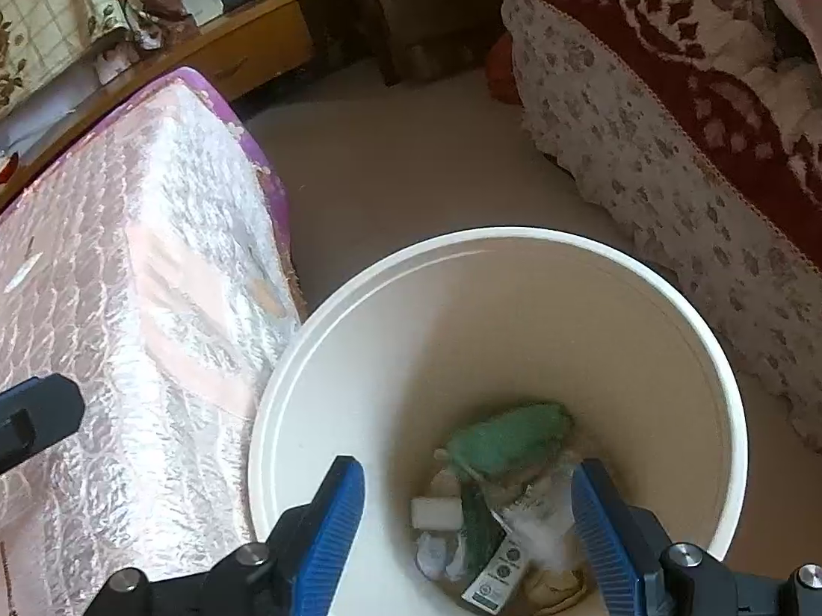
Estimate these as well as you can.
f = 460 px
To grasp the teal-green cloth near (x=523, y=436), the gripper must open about fifty-three millimetres.
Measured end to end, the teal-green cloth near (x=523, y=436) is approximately one hundred sixteen millimetres.
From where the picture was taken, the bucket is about three hundred forty-three millimetres away.
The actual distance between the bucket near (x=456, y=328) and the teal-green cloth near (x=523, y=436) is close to one hundred thirty-two millimetres.
